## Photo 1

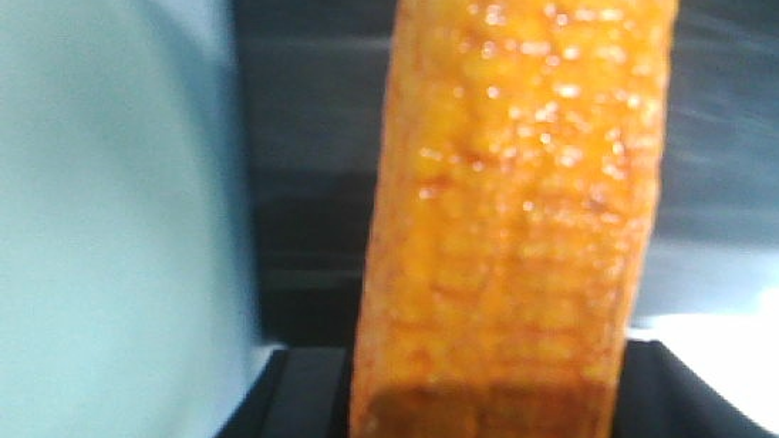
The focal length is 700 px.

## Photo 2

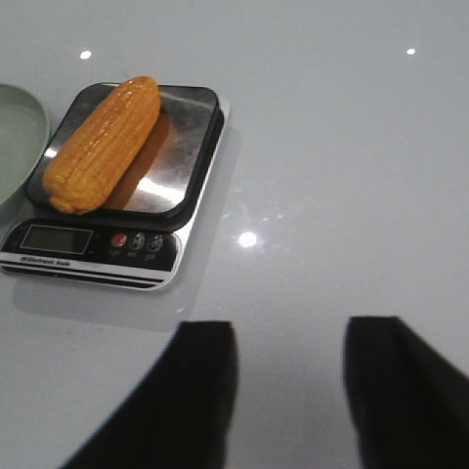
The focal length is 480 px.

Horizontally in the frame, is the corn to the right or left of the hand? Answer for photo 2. Left.
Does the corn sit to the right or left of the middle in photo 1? Right.
